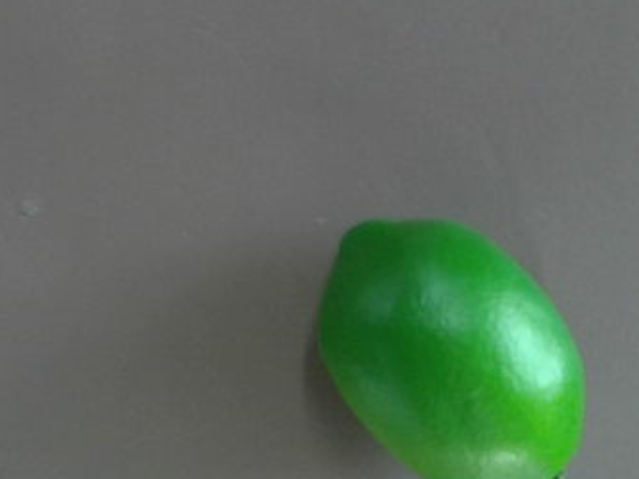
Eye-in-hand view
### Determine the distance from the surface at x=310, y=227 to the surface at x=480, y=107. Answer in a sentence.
From the surface at x=310, y=227 to the surface at x=480, y=107 it is 54 mm.

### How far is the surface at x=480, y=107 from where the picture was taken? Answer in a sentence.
The surface at x=480, y=107 lies at roughly 228 mm from the camera.

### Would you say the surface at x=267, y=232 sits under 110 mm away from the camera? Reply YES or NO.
NO

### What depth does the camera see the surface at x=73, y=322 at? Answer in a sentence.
Measured from the camera, the surface at x=73, y=322 is 241 mm away.

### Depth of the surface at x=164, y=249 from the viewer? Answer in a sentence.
The distance between the camera and the surface at x=164, y=249 comes out to 237 mm.

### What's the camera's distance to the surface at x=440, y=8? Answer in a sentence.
The range from the camera to the surface at x=440, y=8 is 224 mm.

